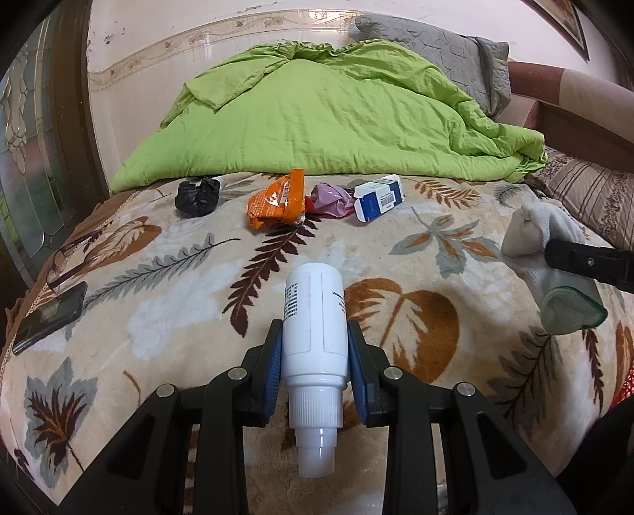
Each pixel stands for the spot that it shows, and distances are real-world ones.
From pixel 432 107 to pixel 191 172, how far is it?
692mm

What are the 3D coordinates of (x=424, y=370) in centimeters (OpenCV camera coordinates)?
(7.5, 7.2, 14.3)

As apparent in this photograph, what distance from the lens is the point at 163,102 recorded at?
0.679m

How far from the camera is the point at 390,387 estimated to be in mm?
72

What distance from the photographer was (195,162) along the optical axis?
466 mm

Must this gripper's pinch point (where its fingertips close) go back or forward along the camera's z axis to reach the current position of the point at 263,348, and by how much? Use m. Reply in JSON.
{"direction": "back", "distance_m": 0.036}

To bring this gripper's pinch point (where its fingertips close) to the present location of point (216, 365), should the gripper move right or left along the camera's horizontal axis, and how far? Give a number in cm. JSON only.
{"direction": "left", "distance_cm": 6.9}

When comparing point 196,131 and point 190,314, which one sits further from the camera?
point 196,131

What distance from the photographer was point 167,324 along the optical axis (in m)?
0.177

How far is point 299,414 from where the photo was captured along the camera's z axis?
3.18 inches

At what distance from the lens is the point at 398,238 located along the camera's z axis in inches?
11.31

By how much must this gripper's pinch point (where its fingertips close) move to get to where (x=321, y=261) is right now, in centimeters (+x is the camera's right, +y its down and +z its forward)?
(0.6, -3.8, 12.3)

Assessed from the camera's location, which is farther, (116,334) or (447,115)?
(447,115)

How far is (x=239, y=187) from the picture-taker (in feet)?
1.433

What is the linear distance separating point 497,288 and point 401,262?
113 millimetres

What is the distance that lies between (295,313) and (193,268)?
184 mm

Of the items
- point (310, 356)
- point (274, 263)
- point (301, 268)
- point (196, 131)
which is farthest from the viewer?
point (196, 131)

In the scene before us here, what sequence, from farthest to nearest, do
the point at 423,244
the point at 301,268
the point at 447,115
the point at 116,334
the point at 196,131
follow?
the point at 447,115
the point at 196,131
the point at 423,244
the point at 116,334
the point at 301,268

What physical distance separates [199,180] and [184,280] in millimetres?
348

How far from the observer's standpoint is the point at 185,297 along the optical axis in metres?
0.206

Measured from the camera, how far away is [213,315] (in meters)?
0.188

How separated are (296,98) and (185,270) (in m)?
0.499

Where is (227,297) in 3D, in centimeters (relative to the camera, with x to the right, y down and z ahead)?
(-7.9, 3.0, 20.6)

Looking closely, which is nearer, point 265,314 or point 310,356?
point 310,356

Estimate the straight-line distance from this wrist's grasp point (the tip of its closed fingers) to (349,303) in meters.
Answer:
0.077

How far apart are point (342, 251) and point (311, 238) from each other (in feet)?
0.148

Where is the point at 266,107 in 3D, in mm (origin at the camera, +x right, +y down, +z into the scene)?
(-117, -374, 486)
